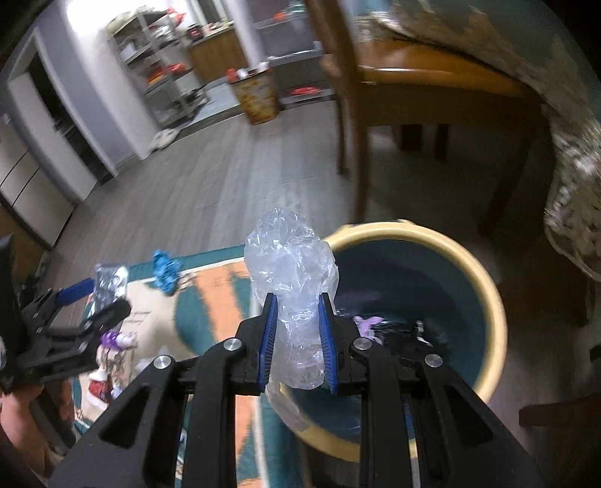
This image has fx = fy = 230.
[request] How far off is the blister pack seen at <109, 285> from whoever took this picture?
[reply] Somewhere near 163 millimeters.
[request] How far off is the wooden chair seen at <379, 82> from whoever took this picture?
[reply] Somewhere near 223 millimeters.
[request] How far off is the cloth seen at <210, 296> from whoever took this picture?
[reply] Somewhere near 303 millimeters.
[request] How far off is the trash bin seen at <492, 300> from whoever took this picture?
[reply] Somewhere near 173 millimeters.
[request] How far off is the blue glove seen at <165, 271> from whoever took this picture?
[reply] Somewhere near 313 millimeters.
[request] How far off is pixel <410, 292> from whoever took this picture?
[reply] Somewhere near 325 millimeters.
